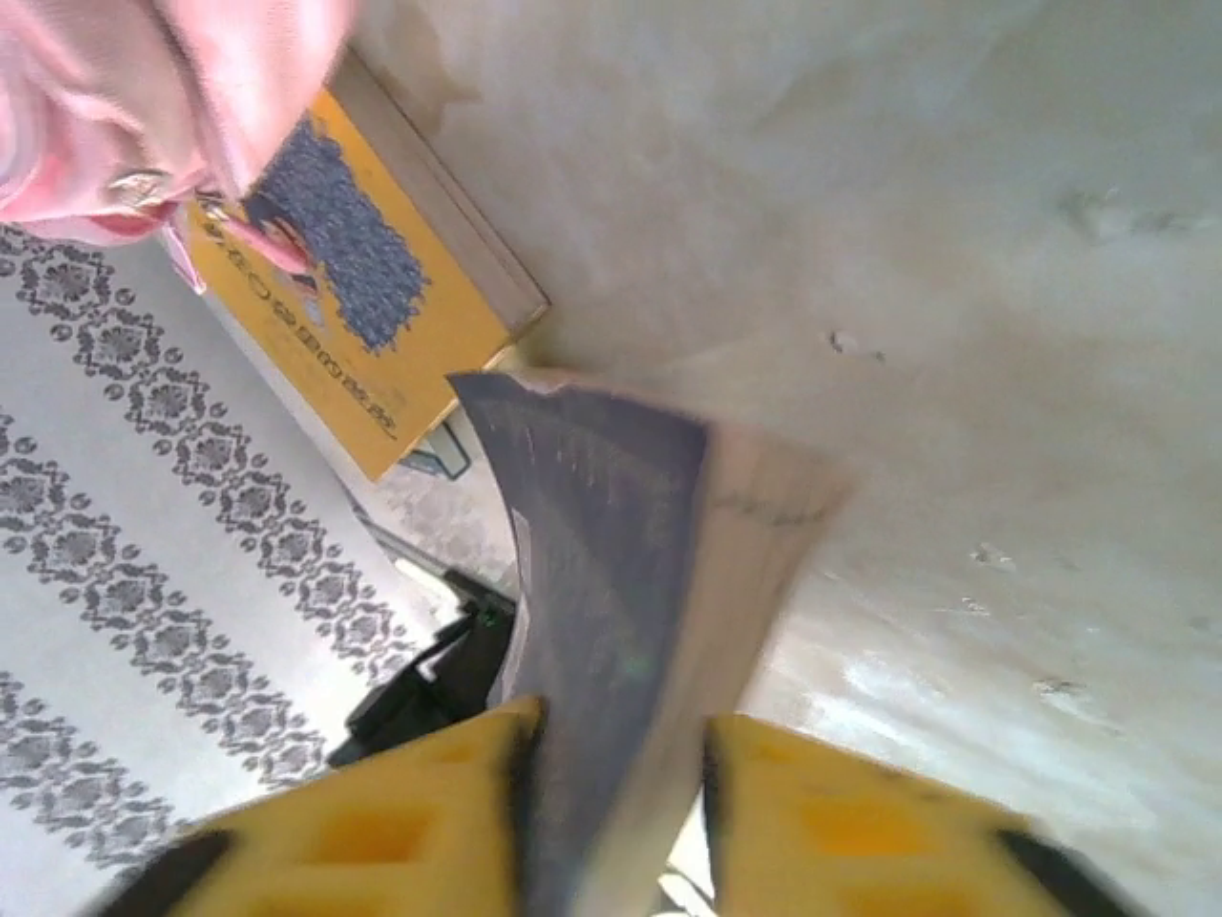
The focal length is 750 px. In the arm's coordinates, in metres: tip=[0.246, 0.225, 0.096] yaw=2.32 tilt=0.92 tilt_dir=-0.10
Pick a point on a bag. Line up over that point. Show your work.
Bag: pixel (142, 106)
Spot straight below the gripper: (973, 363)
Error right in the picture ~ -0.173 m
Error up in the picture ~ 0.001 m
Picture right, in the arm's axes = (cos(yaw), sin(yaw)) = (cos(2.32), sin(2.32)) = (-0.681, 0.732)
Picture up, in the arm's axes = (-sin(yaw), cos(yaw)) = (-0.732, -0.681)
Move = error right * picture right + error up * picture up = -0.173 * (-0.681, 0.732) + 0.001 * (-0.732, -0.681) = (0.117, -0.127) m
Goal = tip + move = (0.246, 0.225) + (0.117, -0.127) = (0.363, 0.098) m
Distance to move = sqrt(0.117**2 + (-0.127)**2) = 0.173 m
Already lined up (within 0.02 m)? 0.173 >= 0.02, so no
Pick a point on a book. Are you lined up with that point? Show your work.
Book: pixel (413, 295)
Spot straight below the gripper: (973, 363)
Error right in the picture ~ -0.149 m
Error up in the picture ~ -0.069 m (measured in the arm's xy plane; from this camera angle, the point appears above the landing spot)
Picture right, in the arm's axes = (cos(yaw), sin(yaw)) = (cos(2.32), sin(2.32)) = (-0.681, 0.732)
Picture up, in the arm's axes = (-sin(yaw), cos(yaw)) = (-0.732, -0.681)
Move = error right * picture right + error up * picture up = -0.149 * (-0.681, 0.732) + (-0.069) * (-0.732, -0.681) = (0.152, -0.062) m
Goal = tip + move = (0.246, 0.225) + (0.152, -0.062) = (0.398, 0.163) m
Distance to move = sqrt(0.152**2 + (-0.062)**2) = 0.164 m
Lined up (within 0.02 m)? 0.164 >= 0.02, so no
